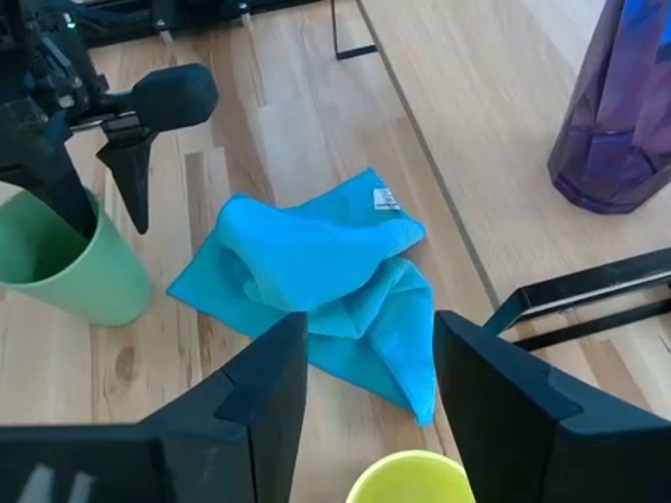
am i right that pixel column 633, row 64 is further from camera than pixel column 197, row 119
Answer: no
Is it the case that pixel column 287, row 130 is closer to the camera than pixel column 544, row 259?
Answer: no
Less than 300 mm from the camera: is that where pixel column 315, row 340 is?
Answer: no
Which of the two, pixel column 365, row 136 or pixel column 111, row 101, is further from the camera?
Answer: pixel column 365, row 136
